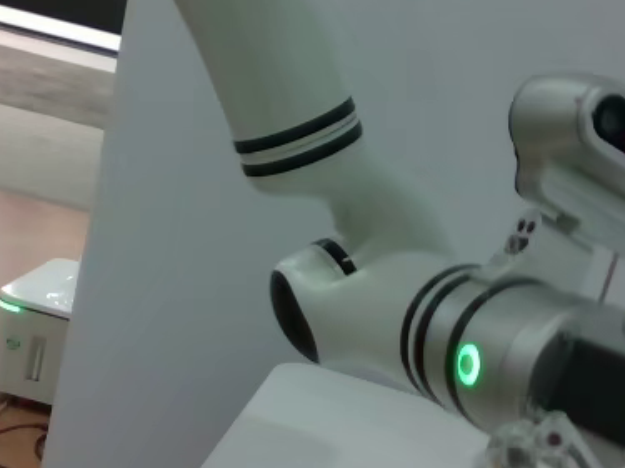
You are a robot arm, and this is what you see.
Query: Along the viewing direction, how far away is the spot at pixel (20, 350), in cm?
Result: 191.4 cm.
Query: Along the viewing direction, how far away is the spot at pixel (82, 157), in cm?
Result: 361.0 cm.
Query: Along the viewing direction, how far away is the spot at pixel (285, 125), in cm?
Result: 43.7 cm.
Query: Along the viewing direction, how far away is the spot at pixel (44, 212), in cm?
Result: 315.2 cm.
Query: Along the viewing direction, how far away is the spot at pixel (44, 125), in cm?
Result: 385.3 cm.
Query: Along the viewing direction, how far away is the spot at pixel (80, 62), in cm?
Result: 481.3 cm.
